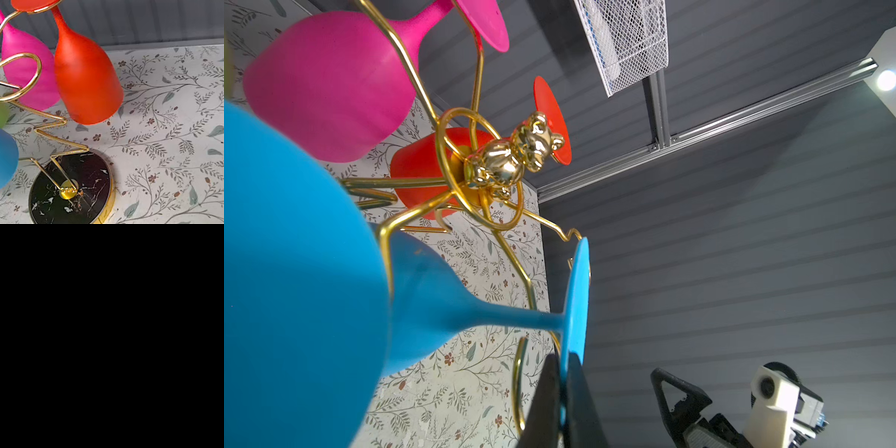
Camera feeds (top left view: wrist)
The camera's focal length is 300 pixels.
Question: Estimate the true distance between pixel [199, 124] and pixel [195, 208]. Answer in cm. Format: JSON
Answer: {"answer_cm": 14.6}

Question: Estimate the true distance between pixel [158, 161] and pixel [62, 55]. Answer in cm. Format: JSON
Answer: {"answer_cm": 24.2}

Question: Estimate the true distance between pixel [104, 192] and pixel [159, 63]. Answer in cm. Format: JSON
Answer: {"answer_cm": 30.5}

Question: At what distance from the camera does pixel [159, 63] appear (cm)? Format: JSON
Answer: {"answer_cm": 65.1}

